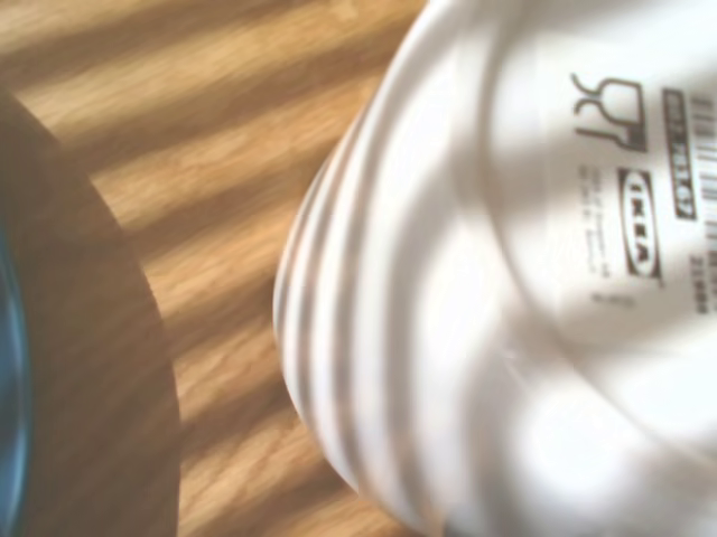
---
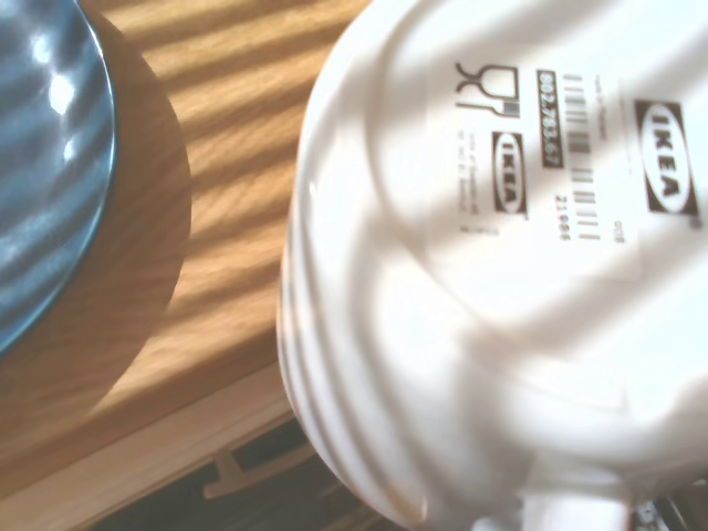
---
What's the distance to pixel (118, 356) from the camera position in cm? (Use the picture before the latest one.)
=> 14.8 centimetres or so.
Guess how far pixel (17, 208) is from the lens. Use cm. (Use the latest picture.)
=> I'd estimate 24.4 centimetres.
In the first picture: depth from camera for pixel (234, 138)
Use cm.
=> Maybe 16.0 centimetres.
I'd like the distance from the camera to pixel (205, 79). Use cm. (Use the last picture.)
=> Somewhere near 28.5 centimetres.
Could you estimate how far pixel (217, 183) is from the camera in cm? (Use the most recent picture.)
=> 27.2 centimetres.
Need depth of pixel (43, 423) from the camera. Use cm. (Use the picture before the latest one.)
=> It's roughly 14.3 centimetres from the lens.
